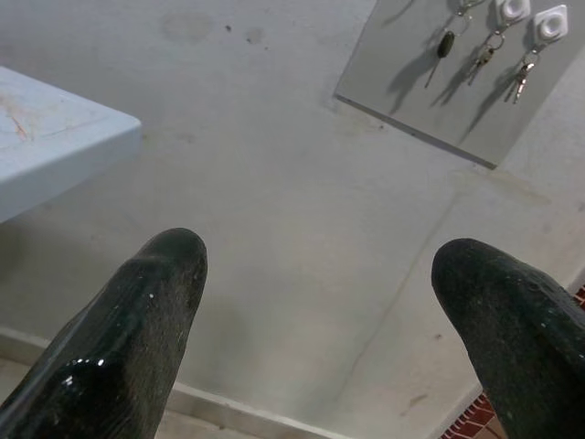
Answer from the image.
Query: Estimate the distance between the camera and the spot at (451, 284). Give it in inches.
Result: It's 3.7 in away.
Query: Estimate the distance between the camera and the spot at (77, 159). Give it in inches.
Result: It's 16.0 in away.
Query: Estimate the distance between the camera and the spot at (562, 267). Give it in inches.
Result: It's 28.3 in away.
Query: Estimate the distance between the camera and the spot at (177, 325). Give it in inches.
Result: It's 3.2 in away.
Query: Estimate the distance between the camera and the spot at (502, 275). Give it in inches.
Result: It's 3.1 in away.
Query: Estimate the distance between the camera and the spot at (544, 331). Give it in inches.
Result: It's 2.5 in away.
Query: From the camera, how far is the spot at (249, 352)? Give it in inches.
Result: About 34.2 in.
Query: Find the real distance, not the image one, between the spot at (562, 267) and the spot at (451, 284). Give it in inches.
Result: That's roughly 31.2 in.
